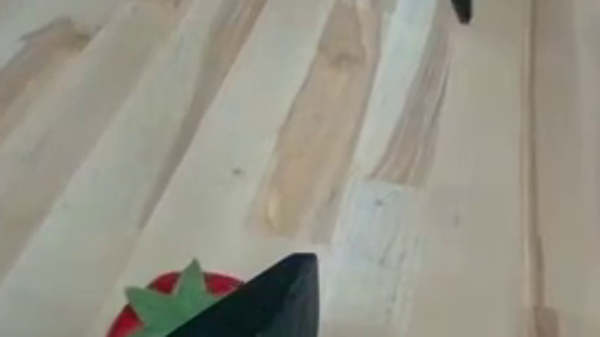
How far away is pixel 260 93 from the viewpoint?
42.4 cm

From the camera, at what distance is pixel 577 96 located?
0.43 m

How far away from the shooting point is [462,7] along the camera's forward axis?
23.7 centimetres

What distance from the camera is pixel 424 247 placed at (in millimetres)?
339

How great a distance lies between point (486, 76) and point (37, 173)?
10.39 inches

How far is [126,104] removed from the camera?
1.363ft

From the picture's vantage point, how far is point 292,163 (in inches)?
15.04

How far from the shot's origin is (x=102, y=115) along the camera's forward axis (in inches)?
16.09

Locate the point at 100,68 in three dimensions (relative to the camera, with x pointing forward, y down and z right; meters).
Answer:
(0.440, -0.059, -0.115)

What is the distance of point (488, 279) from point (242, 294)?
25.4 cm

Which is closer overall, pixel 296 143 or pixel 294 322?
pixel 294 322

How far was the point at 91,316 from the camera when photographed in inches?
12.33

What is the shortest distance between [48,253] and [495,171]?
225mm

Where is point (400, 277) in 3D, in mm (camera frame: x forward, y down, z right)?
(326, 51, 47)

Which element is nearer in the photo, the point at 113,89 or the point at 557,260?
the point at 557,260

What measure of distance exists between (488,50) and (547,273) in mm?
187

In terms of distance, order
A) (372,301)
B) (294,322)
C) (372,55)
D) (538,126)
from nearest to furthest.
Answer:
(294,322), (372,301), (538,126), (372,55)

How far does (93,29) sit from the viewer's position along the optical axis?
46.9 centimetres

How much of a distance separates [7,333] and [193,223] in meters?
0.09

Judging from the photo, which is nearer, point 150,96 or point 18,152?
point 18,152

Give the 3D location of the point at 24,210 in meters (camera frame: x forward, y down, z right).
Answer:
(0.358, 0.020, -0.128)

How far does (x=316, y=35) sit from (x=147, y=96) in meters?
0.12

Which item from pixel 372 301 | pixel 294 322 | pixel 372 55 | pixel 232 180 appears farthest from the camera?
pixel 372 55
